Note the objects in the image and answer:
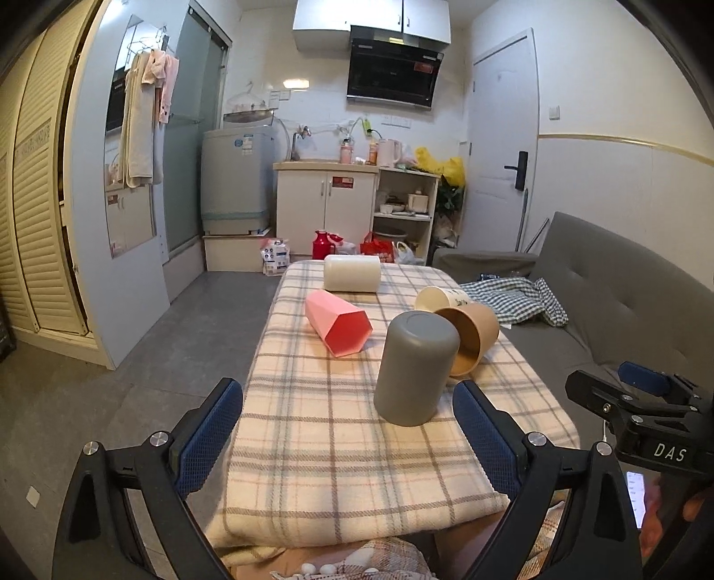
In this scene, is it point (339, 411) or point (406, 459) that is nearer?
point (406, 459)

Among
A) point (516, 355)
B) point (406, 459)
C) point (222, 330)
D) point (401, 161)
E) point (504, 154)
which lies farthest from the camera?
point (401, 161)

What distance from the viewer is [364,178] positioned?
1.793 m

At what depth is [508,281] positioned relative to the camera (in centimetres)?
101.0

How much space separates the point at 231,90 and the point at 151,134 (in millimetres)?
1350

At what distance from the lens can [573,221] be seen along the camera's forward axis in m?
0.847

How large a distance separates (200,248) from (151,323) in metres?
0.820

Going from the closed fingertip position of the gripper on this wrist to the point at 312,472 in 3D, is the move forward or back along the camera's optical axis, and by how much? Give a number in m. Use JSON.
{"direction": "forward", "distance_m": 0.071}

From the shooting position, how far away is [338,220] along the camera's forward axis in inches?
75.72

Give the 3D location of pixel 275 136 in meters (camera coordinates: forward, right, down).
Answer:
(1.860, -0.579, -1.363)

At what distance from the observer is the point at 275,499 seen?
0.174 m

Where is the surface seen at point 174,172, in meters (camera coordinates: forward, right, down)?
(1.306, -1.066, -0.818)

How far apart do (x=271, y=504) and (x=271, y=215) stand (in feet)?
6.818

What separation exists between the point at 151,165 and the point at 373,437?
140.0 centimetres

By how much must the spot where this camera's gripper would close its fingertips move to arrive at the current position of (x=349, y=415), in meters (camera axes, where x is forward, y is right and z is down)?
(0.134, 0.002, 0.077)

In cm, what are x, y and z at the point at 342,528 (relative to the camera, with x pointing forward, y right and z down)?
(15.7, -0.3, 16.8)

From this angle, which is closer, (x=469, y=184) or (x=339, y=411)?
(x=339, y=411)

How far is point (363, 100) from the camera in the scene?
183.1 cm

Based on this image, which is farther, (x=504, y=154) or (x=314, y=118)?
(x=314, y=118)

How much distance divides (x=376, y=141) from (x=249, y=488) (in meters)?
2.381

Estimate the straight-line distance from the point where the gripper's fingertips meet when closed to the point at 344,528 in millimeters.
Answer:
136

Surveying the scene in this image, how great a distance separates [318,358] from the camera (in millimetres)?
343

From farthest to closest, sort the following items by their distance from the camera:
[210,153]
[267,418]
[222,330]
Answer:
[210,153]
[222,330]
[267,418]

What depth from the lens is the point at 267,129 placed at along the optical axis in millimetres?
1635

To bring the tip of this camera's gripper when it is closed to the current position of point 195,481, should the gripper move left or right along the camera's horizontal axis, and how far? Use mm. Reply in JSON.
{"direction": "left", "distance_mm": 46}

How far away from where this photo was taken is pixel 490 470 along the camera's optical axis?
7.0cm

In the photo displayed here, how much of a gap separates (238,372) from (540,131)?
6.422 feet
